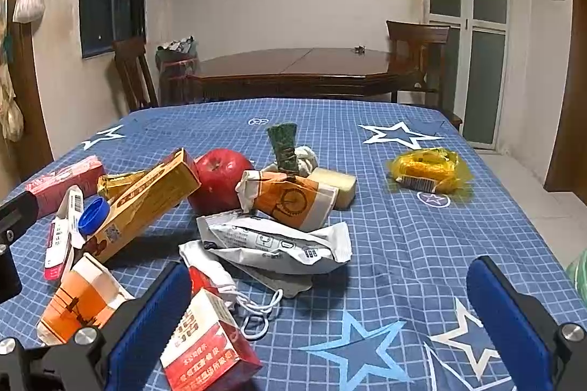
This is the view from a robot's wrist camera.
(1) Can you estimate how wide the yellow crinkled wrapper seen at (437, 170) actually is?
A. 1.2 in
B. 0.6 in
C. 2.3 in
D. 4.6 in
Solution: C.
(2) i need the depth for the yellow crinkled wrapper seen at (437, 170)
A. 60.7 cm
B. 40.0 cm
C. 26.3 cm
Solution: B.
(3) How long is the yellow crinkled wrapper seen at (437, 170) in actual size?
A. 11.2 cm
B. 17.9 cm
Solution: A.
